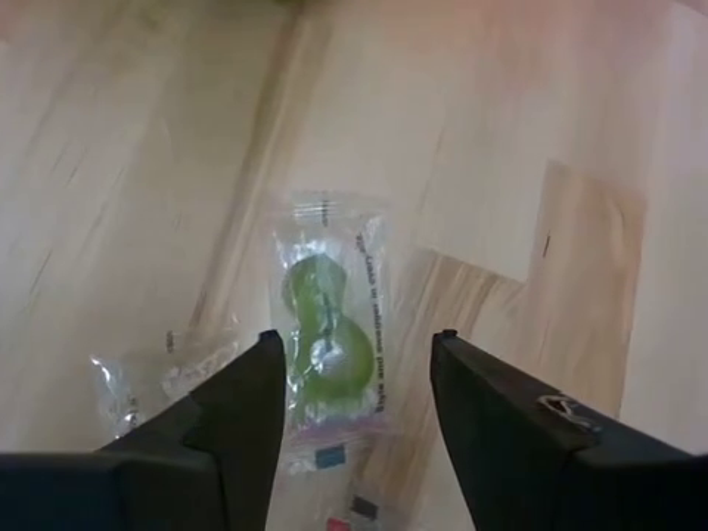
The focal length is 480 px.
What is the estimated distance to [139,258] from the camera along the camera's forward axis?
13.1 cm

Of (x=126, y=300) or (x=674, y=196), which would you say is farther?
(x=674, y=196)

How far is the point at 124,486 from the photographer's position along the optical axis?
1.38 inches

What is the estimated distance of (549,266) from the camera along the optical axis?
0.170 metres

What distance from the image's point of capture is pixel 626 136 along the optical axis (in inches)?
7.51

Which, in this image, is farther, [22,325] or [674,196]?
[674,196]

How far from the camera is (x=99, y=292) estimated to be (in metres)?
0.126

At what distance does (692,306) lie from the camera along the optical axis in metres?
0.185

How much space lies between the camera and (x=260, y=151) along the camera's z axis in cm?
14.7

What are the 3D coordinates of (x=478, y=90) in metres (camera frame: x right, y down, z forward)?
(0.044, -0.062, 0.175)

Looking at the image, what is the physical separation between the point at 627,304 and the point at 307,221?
0.118 metres

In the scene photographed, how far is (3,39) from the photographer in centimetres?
13.0

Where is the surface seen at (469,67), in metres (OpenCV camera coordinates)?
(0.041, -0.071, 0.175)

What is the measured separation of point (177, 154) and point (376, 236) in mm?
66

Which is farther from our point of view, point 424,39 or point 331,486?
point 424,39

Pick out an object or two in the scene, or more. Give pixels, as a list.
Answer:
- clear-wrapped green candy [331,338]

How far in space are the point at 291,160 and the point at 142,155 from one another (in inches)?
1.75

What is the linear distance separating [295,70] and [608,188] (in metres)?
0.122
